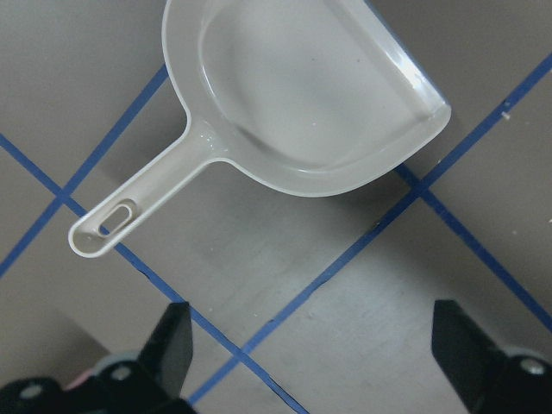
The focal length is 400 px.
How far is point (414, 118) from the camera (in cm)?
34.8
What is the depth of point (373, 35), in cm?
33.7
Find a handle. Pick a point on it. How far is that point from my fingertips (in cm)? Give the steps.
Where the fingertips would meet: at (312, 303), depth ≈ 15.9 cm
Handle: at (100, 228), depth ≈ 30.9 cm
Forward = object depth - fingertip depth = 30.9 - 15.9 = 15.0 cm
Right of the fingertips ≈ -15.2 cm
Down from the fingertips ≈ -2.1 cm
Straight-line distance = √(forward² + right² + down²) = √(15.0² + (-15.2)² + (-2.1)²) = 21.5 cm
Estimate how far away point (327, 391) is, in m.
0.412
